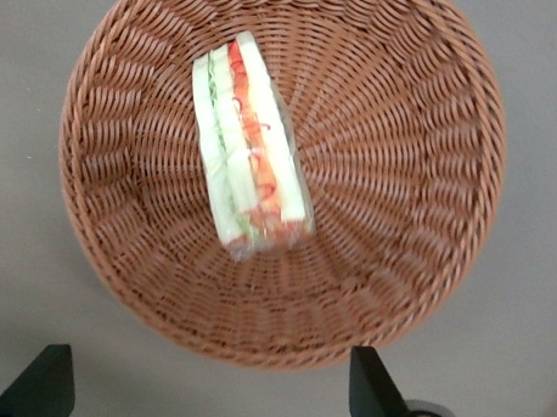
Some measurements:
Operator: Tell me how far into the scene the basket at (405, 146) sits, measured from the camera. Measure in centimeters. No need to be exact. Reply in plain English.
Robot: Relative to the camera, the basket at (405, 146) sits at a depth of 34 centimetres.
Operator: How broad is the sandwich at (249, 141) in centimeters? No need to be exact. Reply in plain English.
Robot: A gripper closing on the sandwich at (249, 141) needs an opening of about 5 centimetres.
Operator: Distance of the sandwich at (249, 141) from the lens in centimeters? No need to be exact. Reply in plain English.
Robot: Seen from the camera, the sandwich at (249, 141) lies at a depth of 26 centimetres.
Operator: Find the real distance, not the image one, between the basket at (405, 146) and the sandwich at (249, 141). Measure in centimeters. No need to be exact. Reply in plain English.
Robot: The distance of the basket at (405, 146) from the sandwich at (249, 141) is about 14 centimetres.
